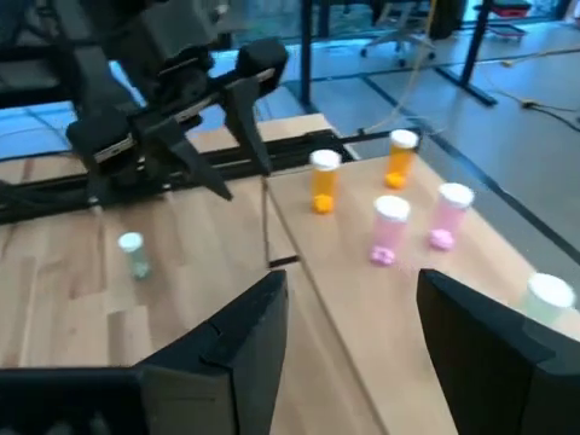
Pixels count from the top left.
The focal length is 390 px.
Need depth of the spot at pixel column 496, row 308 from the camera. Approximately 0.08 meters.
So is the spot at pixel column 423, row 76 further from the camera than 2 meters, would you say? yes
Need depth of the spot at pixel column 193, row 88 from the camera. Maybe 0.33 meters.
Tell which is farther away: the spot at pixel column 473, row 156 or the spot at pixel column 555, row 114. The spot at pixel column 555, row 114 is the farther one.
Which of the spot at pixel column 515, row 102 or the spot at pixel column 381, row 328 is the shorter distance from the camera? The spot at pixel column 381, row 328 is closer.
